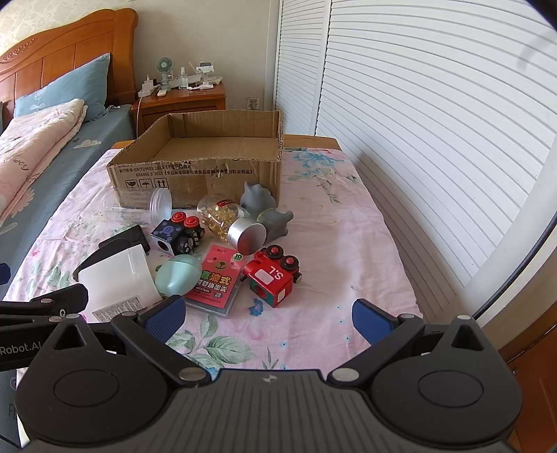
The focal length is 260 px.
Order the point at (268, 120) and the point at (282, 38) by distance to the camera: which is closest? -> That would be the point at (268, 120).
Measure the straight-line distance from the point at (390, 61) to the point at (414, 59). Round it. -> About 8 centimetres, straight-line.
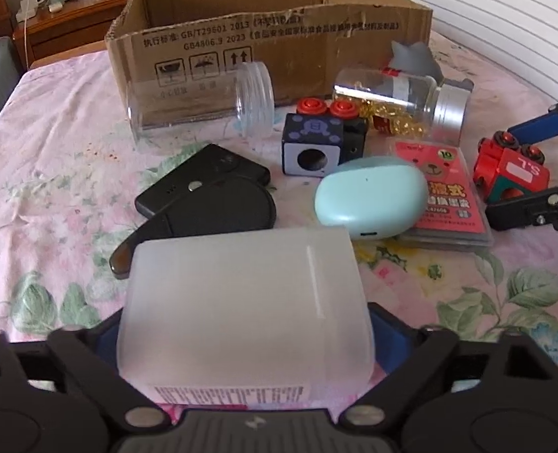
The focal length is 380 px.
Order the point at (159, 22) and the point at (286, 130) by distance to the camera: which is closest? -> That would be the point at (286, 130).
Measure the straight-line distance from the point at (253, 36) to the point at (159, 22). Round it. -> About 25 centimetres, straight-line.
